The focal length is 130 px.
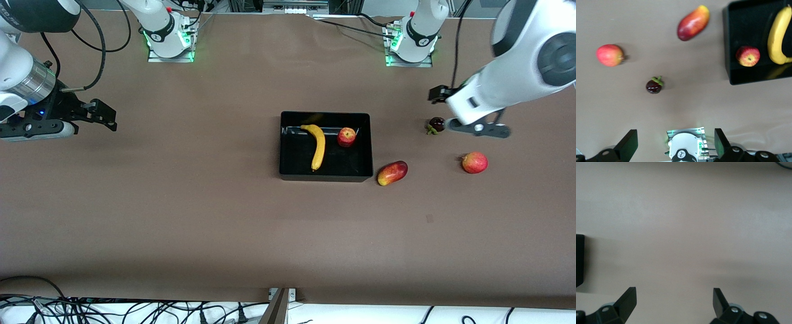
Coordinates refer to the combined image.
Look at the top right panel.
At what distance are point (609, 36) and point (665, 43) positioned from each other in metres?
0.201

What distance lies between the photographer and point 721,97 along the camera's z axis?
1.871ft

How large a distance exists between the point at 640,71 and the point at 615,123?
34.8 centimetres

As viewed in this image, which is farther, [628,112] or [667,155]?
[667,155]

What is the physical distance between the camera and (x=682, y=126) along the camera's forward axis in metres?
0.663

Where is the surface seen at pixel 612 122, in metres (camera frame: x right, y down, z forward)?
(-0.376, 0.205, 0.667)

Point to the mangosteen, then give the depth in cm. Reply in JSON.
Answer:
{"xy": [654, 86], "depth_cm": 49.8}

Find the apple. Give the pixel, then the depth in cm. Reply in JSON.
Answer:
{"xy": [748, 56], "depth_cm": 41.9}

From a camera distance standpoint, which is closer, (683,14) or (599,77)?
(683,14)

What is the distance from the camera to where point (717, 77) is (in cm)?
52.7

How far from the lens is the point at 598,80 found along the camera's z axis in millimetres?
551

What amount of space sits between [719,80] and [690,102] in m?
0.162

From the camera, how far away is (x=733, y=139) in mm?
698

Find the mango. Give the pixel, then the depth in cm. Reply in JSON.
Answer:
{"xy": [693, 23], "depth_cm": 38.3}

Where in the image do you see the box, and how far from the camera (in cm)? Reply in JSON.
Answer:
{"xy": [735, 33], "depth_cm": 44.5}

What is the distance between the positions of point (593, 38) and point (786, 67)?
0.680 metres

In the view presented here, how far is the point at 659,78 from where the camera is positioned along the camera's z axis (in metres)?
0.523

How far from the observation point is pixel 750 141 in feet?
2.299

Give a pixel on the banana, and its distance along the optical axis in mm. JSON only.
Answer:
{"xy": [777, 37], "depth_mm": 414}

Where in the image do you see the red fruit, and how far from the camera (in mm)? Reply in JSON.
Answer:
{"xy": [610, 54], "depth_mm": 429}

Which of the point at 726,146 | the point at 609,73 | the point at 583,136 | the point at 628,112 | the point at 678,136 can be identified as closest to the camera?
the point at 726,146

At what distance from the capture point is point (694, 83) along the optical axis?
0.541m

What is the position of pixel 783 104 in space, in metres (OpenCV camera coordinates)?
(0.439, 0.096, 0.576)
